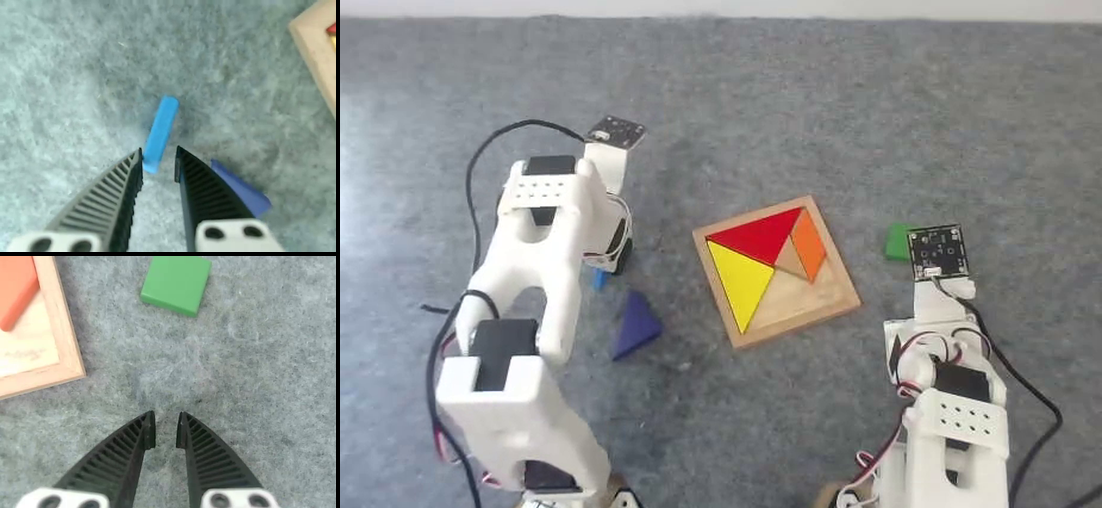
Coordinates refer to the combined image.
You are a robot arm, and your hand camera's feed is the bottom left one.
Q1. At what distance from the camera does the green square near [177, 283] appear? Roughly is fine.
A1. 14 cm

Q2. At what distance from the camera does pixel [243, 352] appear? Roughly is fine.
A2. 16 cm

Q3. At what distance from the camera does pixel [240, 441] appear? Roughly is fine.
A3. 15 cm

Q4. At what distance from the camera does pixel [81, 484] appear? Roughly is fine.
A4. 8 cm

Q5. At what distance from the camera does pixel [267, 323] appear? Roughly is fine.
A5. 16 cm

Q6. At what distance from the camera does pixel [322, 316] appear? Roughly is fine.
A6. 17 cm

